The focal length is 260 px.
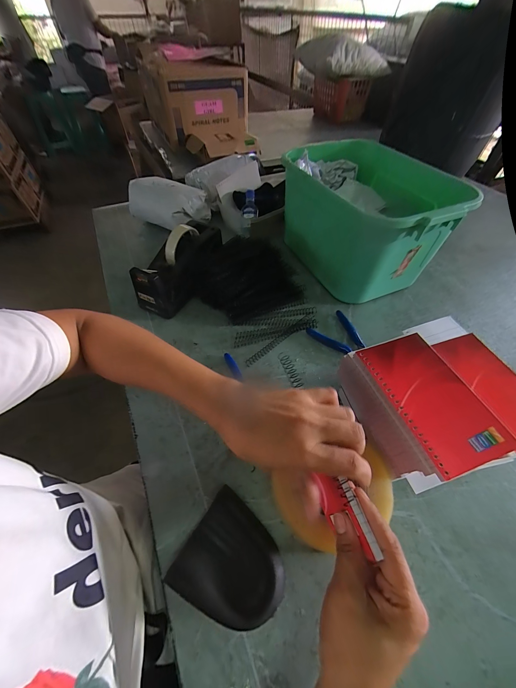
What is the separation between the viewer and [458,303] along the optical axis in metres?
0.535

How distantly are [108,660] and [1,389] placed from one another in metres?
0.204

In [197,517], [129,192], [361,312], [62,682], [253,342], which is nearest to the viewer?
[62,682]

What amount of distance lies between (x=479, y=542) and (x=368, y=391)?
0.223 metres

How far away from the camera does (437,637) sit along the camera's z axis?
0.809 ft

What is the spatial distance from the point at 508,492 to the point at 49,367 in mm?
538

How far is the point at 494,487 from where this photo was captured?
0.323m

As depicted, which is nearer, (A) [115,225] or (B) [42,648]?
(B) [42,648]

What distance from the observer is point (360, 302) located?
520mm

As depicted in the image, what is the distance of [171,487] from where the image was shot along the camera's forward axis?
322mm

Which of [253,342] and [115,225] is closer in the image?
[253,342]

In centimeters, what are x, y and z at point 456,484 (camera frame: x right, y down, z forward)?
(25.5, 18.0, 32.7)

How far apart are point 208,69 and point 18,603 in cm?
189.7

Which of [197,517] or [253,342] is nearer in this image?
[197,517]

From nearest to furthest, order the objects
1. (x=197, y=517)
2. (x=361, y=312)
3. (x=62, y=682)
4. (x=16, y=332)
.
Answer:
(x=62, y=682)
(x=16, y=332)
(x=197, y=517)
(x=361, y=312)

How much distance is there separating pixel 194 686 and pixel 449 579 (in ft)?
0.888

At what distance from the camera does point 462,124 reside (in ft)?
2.521

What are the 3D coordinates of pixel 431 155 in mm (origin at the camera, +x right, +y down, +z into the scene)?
(580, -628, 853)

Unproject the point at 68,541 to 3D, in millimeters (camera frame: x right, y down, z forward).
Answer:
(-135, 140, 181)

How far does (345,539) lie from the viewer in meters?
0.207

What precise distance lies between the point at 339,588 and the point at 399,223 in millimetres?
433

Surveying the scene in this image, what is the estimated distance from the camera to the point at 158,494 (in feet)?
1.041

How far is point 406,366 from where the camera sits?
0.856ft
